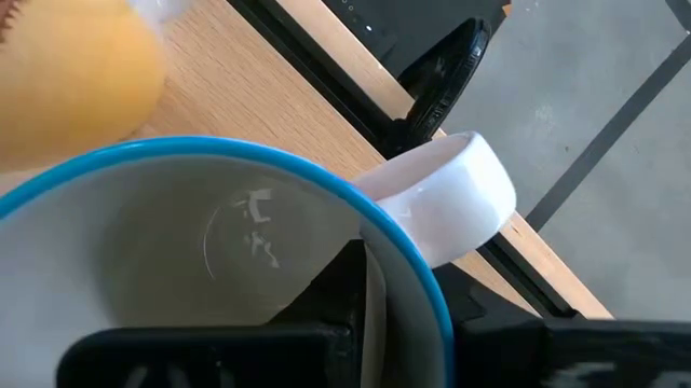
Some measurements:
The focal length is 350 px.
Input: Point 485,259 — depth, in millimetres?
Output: 185 mm
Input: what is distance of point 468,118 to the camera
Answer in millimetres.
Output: 1105 mm
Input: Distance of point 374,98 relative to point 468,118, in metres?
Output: 0.998 m
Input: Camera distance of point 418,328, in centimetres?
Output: 7.2 cm
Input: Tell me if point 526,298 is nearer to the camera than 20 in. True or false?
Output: True
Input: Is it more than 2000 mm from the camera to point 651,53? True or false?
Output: False
